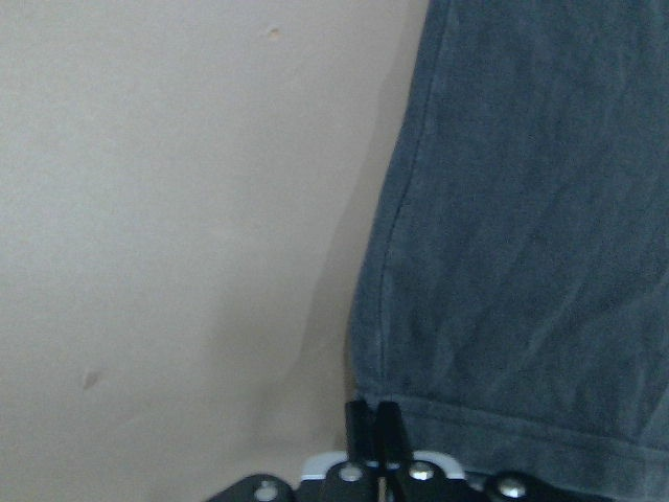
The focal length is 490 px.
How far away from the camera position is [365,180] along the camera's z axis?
0.184 metres

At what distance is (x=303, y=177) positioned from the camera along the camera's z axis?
0.581 ft

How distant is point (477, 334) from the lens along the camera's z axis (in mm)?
176

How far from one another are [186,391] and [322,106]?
0.367 feet

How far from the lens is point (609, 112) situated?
0.636 ft

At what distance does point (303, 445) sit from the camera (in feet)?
0.546

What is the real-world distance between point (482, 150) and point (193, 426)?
141 millimetres

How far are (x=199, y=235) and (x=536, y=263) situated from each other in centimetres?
12.4

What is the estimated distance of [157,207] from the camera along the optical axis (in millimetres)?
161

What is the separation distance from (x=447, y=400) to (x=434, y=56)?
0.415 feet

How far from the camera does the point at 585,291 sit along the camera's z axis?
0.188 meters

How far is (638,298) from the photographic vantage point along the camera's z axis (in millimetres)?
191

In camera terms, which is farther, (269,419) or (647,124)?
(647,124)

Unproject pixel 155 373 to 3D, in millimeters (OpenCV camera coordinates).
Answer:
(-58, 39, 156)

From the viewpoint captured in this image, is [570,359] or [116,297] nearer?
[116,297]

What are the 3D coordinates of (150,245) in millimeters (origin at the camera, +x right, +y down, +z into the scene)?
(-60, -3, 159)

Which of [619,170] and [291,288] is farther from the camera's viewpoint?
[619,170]

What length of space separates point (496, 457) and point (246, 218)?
12.2 centimetres

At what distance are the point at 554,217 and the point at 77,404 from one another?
179 mm

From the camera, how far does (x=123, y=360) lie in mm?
154

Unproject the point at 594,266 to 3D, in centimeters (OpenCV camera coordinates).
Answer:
(10.2, 0.5, 19.0)
